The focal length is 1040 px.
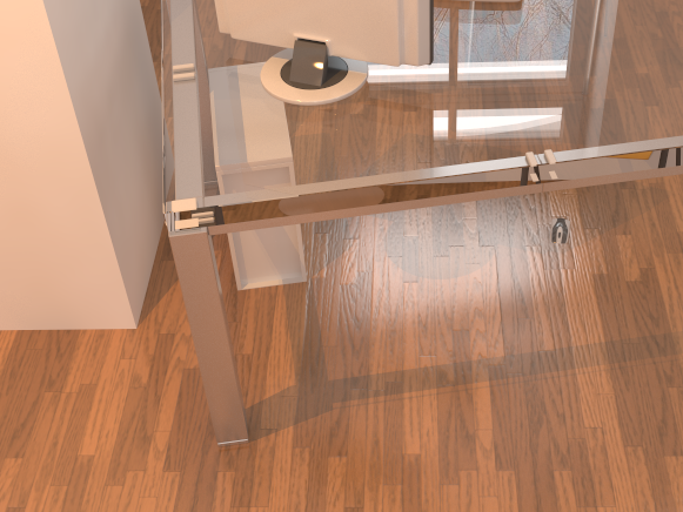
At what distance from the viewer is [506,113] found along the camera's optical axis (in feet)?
7.32

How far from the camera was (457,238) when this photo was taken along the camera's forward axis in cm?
307

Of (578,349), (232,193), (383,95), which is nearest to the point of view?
(232,193)

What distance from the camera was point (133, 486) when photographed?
2.48 m

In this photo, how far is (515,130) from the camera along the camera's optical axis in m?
2.18

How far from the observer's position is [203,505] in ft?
7.96

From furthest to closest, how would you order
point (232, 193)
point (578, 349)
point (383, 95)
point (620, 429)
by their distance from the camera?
point (578, 349), point (620, 429), point (383, 95), point (232, 193)

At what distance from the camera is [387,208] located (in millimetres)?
2142

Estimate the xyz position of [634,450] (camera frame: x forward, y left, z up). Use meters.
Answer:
(2.47, -0.70, -0.47)

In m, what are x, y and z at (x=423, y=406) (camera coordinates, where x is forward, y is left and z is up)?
(2.61, -0.21, -0.38)

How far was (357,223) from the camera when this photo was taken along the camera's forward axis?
3148mm

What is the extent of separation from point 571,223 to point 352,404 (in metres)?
0.93

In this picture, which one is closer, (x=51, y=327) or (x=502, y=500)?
(x=502, y=500)

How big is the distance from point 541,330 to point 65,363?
128 cm

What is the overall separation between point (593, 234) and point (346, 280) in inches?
29.1

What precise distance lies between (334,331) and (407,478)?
1.71 feet

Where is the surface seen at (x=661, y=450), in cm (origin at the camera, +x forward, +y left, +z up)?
(246, -76, -46)

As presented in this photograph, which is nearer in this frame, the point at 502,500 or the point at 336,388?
the point at 502,500

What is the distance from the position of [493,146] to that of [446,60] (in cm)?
34

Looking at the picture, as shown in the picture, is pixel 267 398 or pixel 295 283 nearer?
pixel 267 398

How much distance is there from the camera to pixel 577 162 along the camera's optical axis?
2.10 meters

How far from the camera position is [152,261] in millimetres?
3057

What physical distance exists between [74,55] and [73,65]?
0.02m
